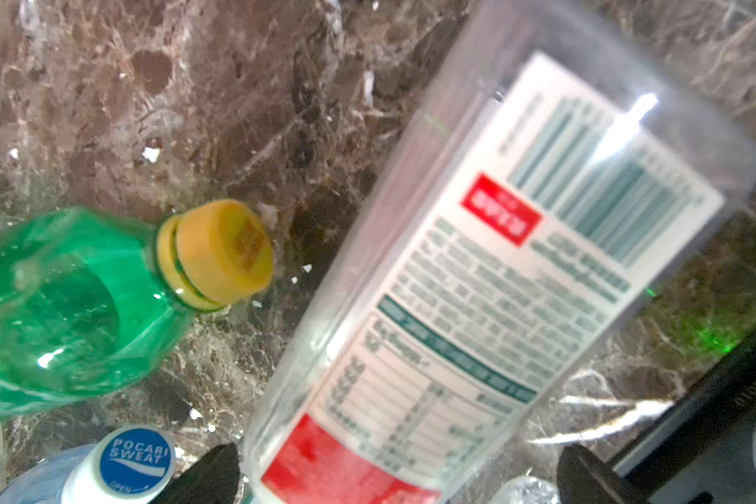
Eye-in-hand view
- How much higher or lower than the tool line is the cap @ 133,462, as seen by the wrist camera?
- 3.3 cm down
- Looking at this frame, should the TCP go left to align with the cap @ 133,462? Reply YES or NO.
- YES
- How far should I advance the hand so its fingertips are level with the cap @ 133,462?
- 2.1 cm
